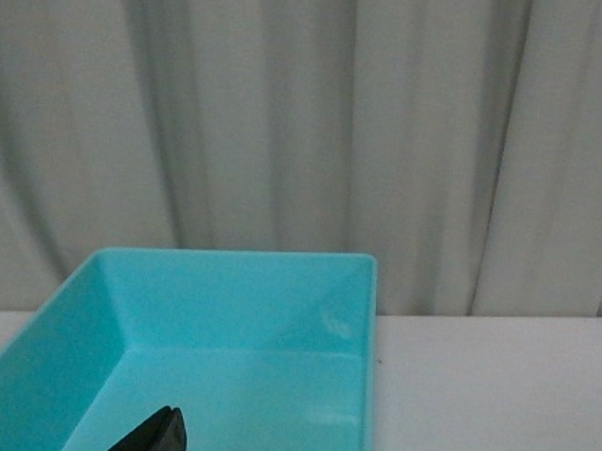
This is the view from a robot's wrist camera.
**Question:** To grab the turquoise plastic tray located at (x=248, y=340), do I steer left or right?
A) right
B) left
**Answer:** B)

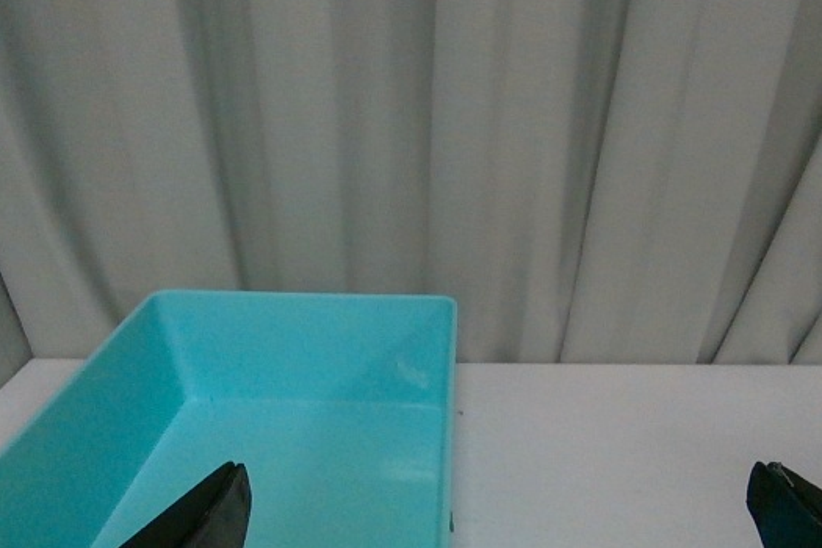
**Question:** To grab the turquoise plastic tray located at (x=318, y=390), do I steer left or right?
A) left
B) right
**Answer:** A)

